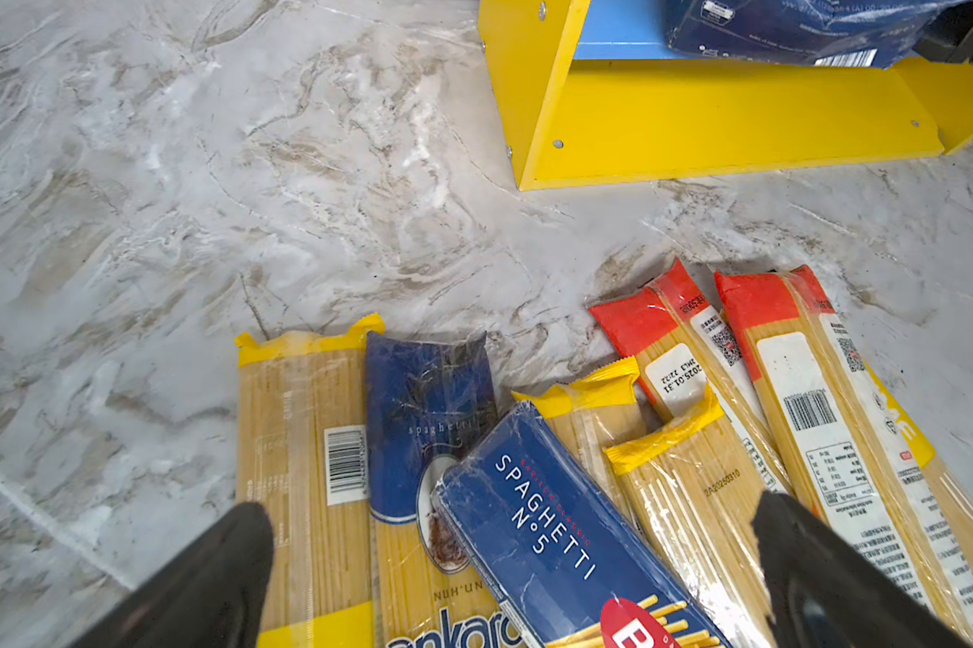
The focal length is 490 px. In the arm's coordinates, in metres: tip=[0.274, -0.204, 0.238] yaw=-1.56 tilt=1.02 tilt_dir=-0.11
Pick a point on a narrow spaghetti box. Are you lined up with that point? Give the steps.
Narrow spaghetti box: pixel (586, 589)
Where the gripper would land if lowered straight down: (443, 561)
Gap right in the image ≈ 0.069 m
Gap up in the image ≈ -0.013 m
Image right, in the arm's axes = (cos(yaw), sin(yaw)) = (cos(-1.56), sin(-1.56)) = (0.011, -1.000)
Image up, in the arm's axes = (-sin(yaw), cos(yaw)) = (1.000, 0.011)
Move = gap right * image right + gap up * image up = 0.069 * (0.011, -1.000) + (-0.013) * (1.000, 0.011) = (-0.012, -0.069) m
Goal = tip + move = (0.274, -0.204) + (-0.012, -0.069) = (0.262, -0.273) m
Length of the move = sqrt((-0.012)^2 + (-0.069)^2) = 0.070 m
Lined up (within 0.02 m)? 0.070 >= 0.02, so no
